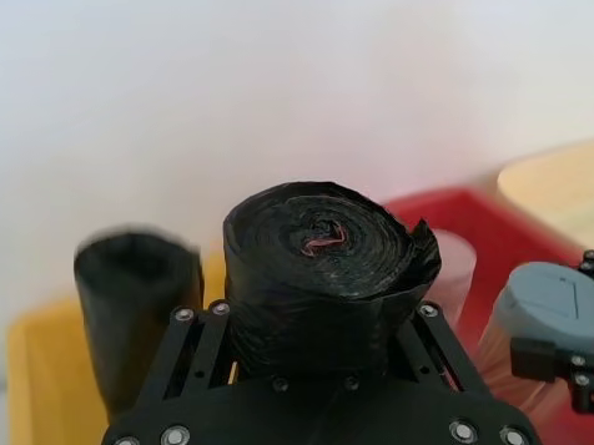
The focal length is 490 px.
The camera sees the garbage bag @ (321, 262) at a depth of 0.119 m.
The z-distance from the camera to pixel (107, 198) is 0.286 m.
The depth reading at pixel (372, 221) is 0.135 m.
